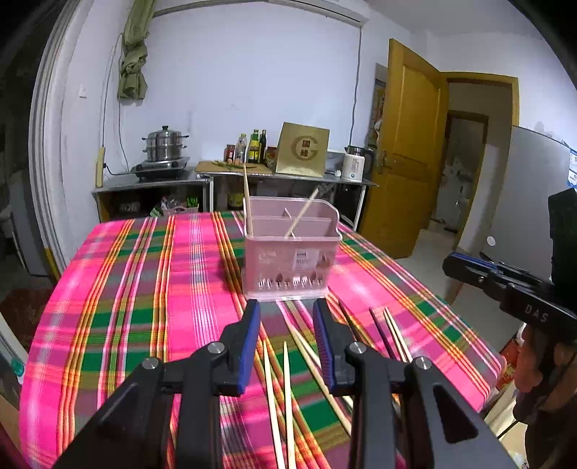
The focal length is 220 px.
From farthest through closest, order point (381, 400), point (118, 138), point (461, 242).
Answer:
point (461, 242) → point (118, 138) → point (381, 400)

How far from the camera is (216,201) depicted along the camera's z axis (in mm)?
1458

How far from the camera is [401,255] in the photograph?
6.608ft

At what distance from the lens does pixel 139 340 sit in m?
0.23

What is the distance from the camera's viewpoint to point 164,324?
0.864 ft

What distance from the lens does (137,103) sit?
3.477ft

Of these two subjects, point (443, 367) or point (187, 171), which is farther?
point (187, 171)

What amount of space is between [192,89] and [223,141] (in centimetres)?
47.9

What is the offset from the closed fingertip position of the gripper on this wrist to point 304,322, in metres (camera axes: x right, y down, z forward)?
(0.029, 0.074, 0.179)

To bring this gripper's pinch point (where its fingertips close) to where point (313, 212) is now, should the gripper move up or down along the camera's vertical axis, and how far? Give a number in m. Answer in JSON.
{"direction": "up", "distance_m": 0.097}

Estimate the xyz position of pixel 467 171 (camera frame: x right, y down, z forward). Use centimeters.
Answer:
(328.9, -137.9, 281.0)

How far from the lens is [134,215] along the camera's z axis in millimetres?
1123

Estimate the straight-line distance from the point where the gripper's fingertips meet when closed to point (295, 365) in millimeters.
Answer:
157

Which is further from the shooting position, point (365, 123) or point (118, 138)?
point (365, 123)

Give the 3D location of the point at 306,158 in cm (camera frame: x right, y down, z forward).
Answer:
(12.4, -51.7, 121.5)

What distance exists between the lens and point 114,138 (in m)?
0.98

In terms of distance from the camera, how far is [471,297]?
101.7 cm

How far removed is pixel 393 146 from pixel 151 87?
182.4cm

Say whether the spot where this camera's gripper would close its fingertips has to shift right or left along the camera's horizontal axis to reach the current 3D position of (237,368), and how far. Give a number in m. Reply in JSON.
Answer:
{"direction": "left", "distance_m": 0.017}

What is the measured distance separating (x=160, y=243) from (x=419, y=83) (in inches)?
78.59

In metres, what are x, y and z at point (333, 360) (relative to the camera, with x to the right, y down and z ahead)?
(0.017, 0.040, 0.070)

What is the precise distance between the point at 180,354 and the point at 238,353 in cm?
21.0

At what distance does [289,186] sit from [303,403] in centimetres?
156.5

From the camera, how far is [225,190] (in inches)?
57.45

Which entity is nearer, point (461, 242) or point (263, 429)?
point (263, 429)

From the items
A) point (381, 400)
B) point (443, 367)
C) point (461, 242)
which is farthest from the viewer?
point (461, 242)

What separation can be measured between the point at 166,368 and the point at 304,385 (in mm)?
204
